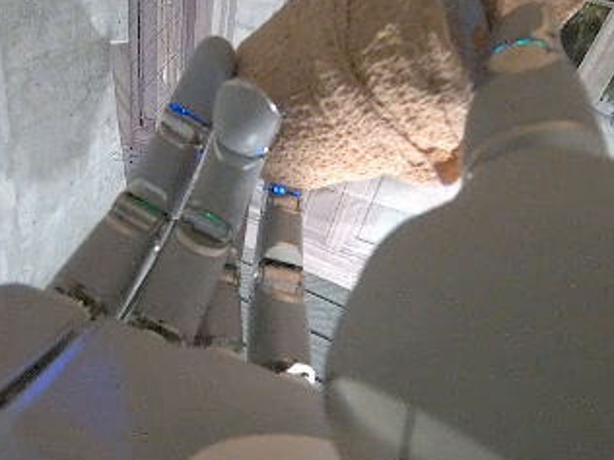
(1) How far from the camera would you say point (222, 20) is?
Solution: 763 millimetres
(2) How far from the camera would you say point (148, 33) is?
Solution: 791 millimetres
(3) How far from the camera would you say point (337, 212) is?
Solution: 825 millimetres
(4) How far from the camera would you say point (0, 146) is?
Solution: 708 millimetres
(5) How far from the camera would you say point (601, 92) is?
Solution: 641 millimetres
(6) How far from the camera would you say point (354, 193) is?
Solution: 791 millimetres
